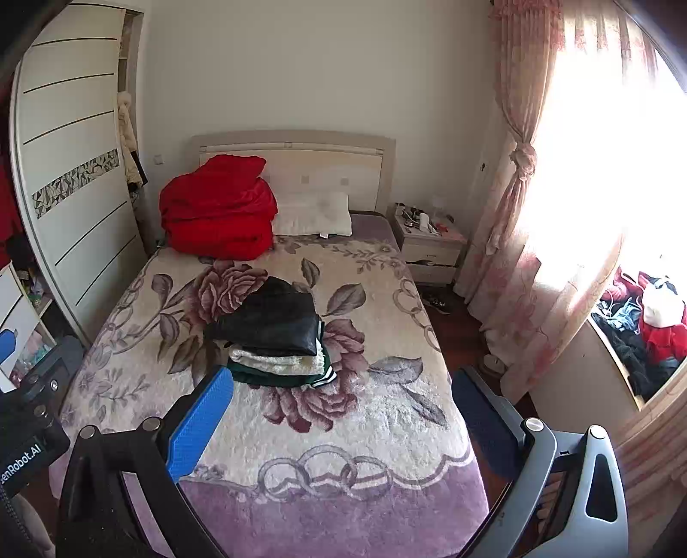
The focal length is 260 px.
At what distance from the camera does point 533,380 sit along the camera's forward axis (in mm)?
1151

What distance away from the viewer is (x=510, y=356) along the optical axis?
4.605 ft

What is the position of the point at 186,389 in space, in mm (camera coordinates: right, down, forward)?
(-466, 304, 649)

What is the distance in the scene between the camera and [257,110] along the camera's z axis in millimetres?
1292

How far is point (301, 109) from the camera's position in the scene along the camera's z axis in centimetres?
133.5

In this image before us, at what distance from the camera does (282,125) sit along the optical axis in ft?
4.521

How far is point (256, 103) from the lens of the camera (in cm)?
126.2

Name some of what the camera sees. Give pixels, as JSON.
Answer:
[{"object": "shoe", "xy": [436, 303]}, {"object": "bed", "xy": [344, 434]}]

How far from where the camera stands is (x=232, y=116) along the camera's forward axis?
4.210 ft

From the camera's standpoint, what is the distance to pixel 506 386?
4.522 ft
